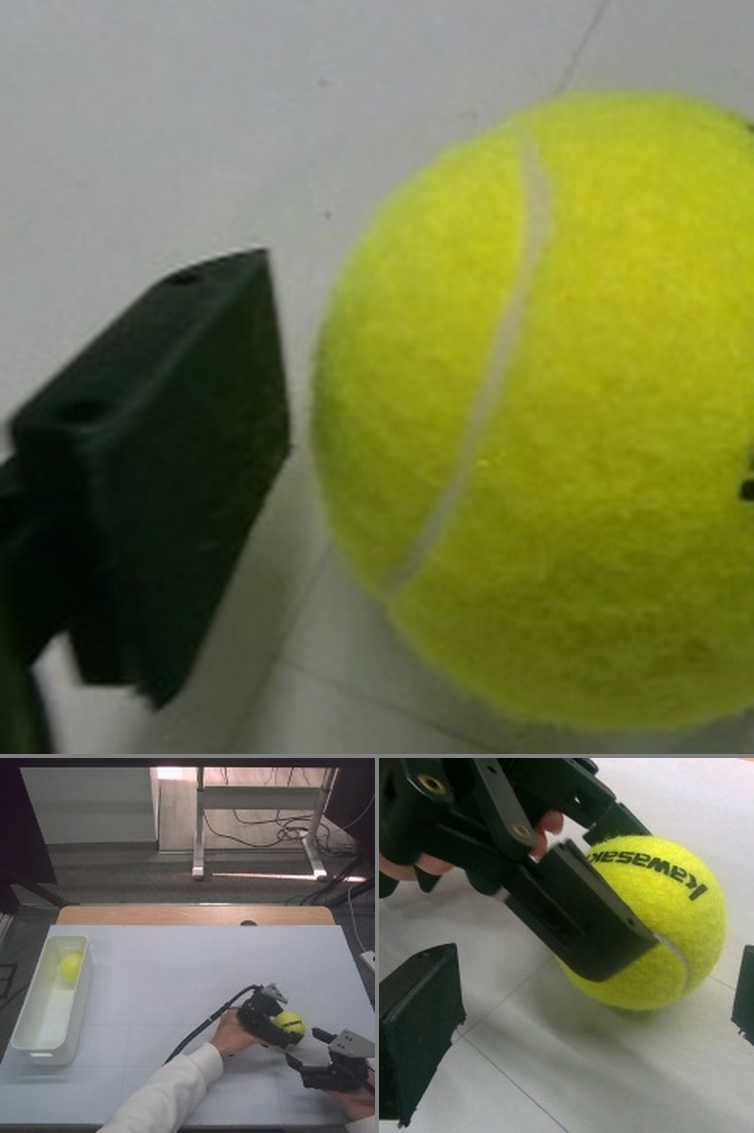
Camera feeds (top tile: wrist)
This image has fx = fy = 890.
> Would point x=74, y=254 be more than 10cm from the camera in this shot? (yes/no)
yes
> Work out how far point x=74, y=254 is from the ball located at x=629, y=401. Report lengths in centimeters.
9.5cm or so.
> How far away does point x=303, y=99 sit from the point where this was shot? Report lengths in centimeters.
Approximately 15.6cm.
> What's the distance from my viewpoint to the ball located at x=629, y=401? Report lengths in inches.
Its depth is about 2.5in.
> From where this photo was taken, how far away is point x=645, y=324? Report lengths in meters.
It's 0.065m away.
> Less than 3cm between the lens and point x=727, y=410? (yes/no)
no
